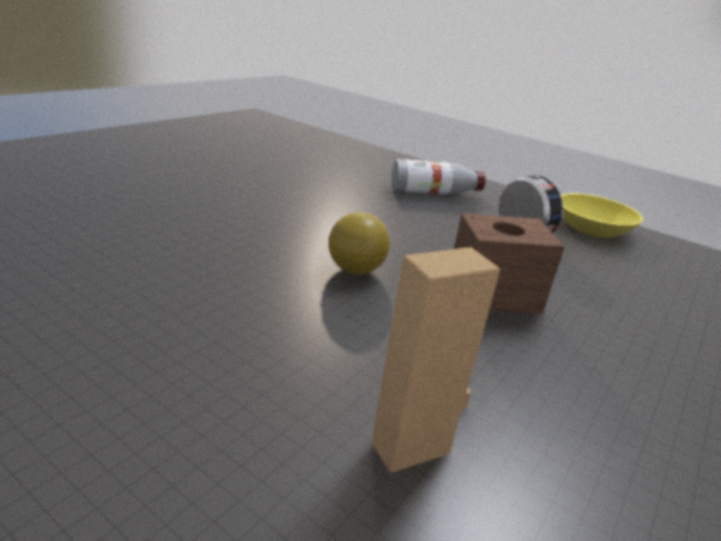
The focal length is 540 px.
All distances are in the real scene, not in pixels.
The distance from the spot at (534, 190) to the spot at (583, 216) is 0.11 metres.
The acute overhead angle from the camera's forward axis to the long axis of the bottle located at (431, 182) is 79°.
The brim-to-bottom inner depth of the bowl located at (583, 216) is 0.03 metres.
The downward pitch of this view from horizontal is 28°.
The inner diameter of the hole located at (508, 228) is 0.03 metres.
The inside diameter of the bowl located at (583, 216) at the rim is 0.11 metres.
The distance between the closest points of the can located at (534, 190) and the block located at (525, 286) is 0.10 metres.
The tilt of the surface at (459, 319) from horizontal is 90°.
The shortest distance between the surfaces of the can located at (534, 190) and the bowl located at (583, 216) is 0.07 metres.
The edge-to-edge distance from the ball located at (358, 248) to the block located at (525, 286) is 0.07 metres.
